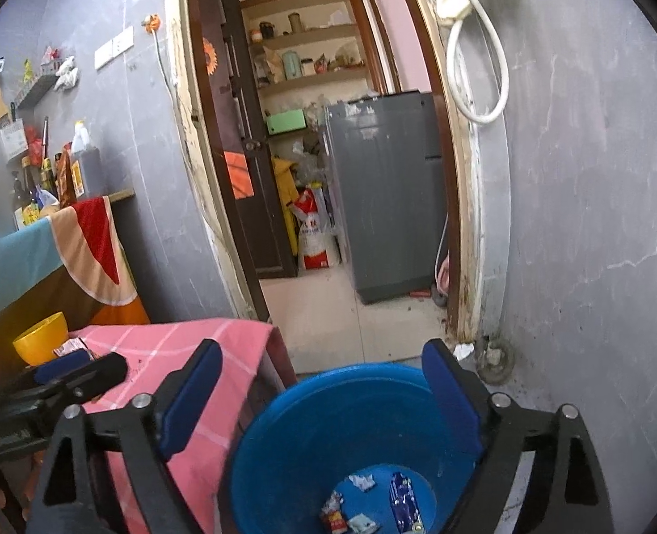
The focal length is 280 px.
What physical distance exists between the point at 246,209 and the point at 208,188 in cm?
82.4

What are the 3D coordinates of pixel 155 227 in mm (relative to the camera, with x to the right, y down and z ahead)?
(-493, -115, 666)

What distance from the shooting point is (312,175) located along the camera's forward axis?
5.137 feet

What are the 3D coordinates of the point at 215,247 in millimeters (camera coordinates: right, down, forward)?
(-308, -54, 705)

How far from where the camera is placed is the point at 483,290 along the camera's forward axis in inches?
29.13

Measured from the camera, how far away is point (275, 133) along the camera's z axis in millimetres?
1536

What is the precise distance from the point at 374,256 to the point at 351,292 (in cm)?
29.8

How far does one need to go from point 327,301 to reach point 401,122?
0.854 m

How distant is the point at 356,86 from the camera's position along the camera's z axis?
1.624 m

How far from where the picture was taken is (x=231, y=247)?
738mm

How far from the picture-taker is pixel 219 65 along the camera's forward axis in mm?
1110

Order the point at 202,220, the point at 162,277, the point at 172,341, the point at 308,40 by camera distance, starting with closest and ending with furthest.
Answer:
1. the point at 172,341
2. the point at 202,220
3. the point at 162,277
4. the point at 308,40

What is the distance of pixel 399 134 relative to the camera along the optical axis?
912mm

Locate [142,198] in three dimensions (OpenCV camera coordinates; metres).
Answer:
(-0.525, -0.196, 0.630)

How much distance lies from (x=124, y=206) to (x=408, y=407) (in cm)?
85.9

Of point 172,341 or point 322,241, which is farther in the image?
point 322,241

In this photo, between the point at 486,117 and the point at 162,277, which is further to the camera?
the point at 162,277

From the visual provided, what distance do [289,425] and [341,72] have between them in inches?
76.94

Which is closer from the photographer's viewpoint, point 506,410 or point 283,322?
point 506,410

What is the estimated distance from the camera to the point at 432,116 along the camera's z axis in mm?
883

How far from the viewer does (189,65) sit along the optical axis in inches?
20.48

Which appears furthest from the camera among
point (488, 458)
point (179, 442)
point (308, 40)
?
point (308, 40)

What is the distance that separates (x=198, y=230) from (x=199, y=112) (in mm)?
326
